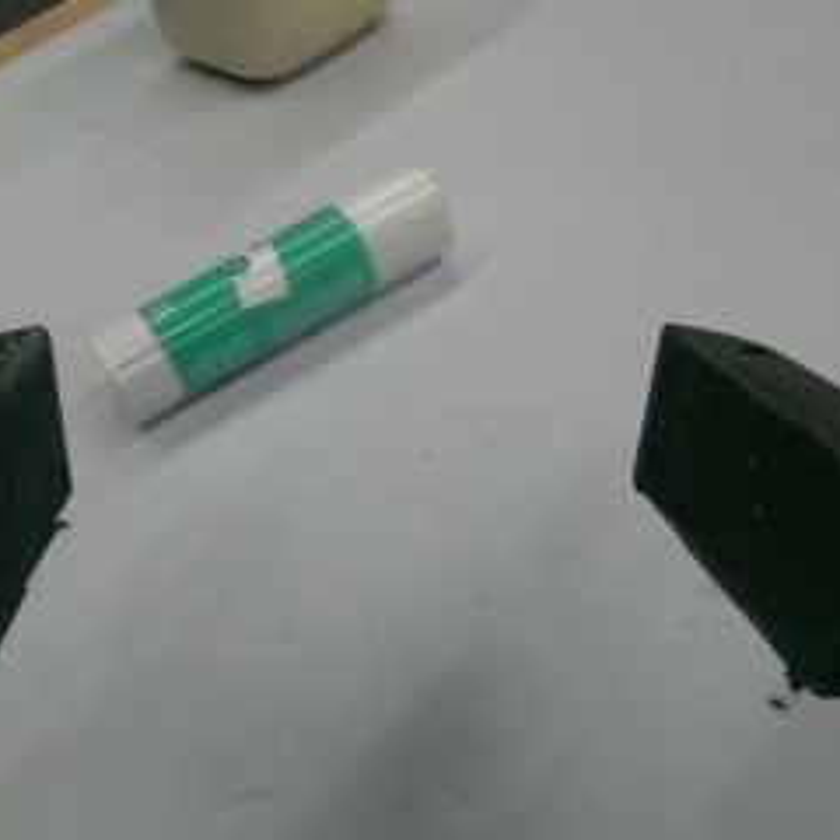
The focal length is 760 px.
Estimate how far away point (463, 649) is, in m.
0.140
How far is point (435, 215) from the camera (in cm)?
19.6
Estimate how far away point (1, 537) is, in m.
0.085
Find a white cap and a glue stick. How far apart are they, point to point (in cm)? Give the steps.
White cap: at (393, 211), depth ~ 19.2 cm
Glue stick: at (204, 330), depth ~ 18.0 cm
Gap in the image plane ~ 5.6 cm
Depth gap = 19.2 - 18.0 = 1.2 cm
Straight-line distance = sqrt(gap in the image plane**2 + depth gap**2) = sqrt(5.6**2 + 1.2**2) = 5.7 cm
